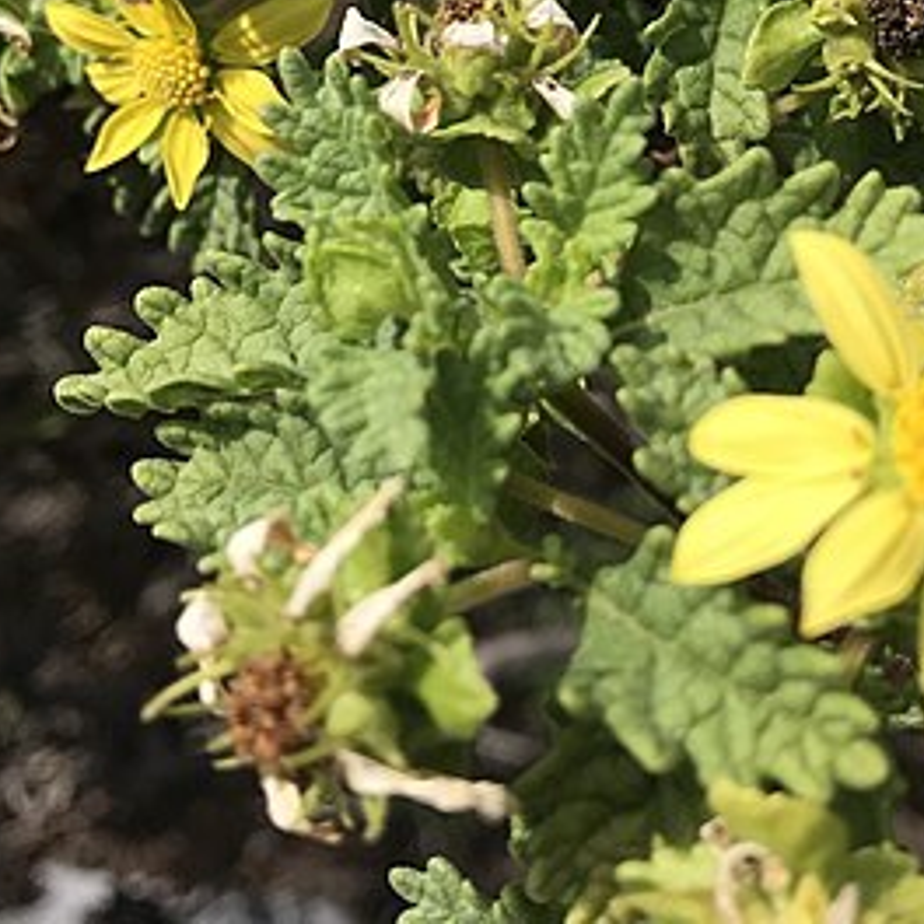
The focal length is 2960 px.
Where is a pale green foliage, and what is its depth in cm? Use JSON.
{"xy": [719, 687], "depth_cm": 23.3}
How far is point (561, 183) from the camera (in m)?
0.255
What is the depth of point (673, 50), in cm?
28.9
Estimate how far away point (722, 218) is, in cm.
25.7
